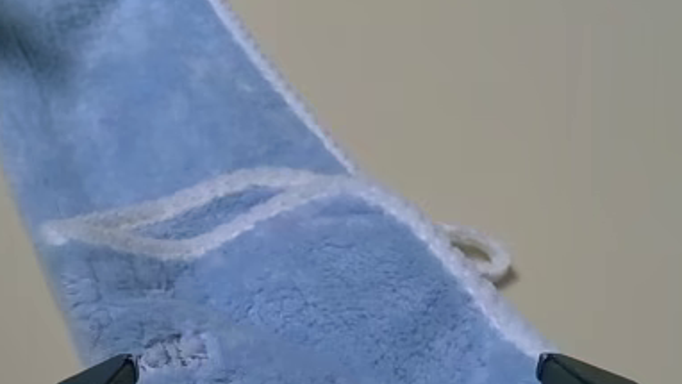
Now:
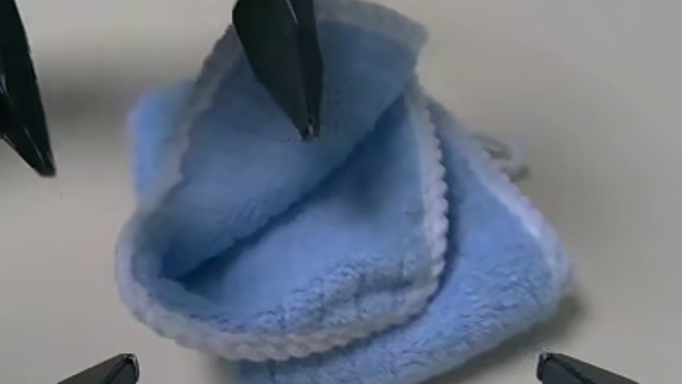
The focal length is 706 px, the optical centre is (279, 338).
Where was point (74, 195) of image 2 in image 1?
out of view
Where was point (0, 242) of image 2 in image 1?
out of view
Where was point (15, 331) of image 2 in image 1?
out of view
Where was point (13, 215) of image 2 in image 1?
out of view
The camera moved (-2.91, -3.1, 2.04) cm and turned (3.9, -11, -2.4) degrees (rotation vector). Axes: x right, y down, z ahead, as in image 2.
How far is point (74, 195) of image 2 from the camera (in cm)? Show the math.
In image 1: out of view, so can't triangulate
Depth ≈ 33.3 cm
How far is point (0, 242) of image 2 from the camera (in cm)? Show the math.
In image 1: out of view, so can't triangulate
Depth ≈ 32.7 cm
